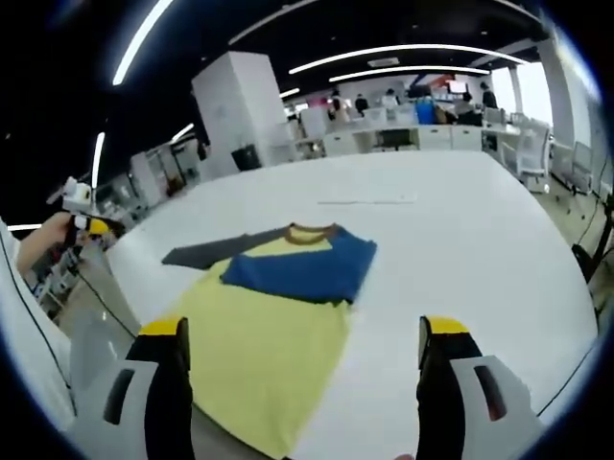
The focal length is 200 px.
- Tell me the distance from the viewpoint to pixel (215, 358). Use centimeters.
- Close to 24.8 centimeters.
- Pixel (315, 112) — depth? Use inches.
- Somewhere near 89.4 inches.
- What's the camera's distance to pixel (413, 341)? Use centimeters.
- 20.2 centimeters from the camera.
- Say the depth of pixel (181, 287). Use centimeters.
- That's 43.2 centimeters.
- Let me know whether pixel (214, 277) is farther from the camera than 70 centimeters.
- No.
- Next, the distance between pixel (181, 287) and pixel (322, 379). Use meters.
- It comes to 0.407 meters.
